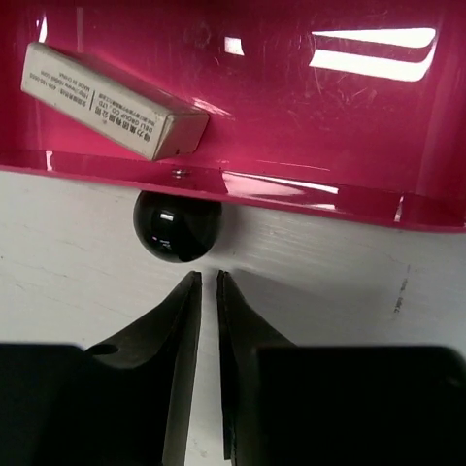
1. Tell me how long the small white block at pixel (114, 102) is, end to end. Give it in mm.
Approximately 61 mm
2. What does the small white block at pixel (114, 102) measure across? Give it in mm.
Approximately 18 mm
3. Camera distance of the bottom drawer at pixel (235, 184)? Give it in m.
Approximately 0.127 m
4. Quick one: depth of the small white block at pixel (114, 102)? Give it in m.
Approximately 0.114 m
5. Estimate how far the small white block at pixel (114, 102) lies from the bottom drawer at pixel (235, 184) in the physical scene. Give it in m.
Approximately 0.046 m
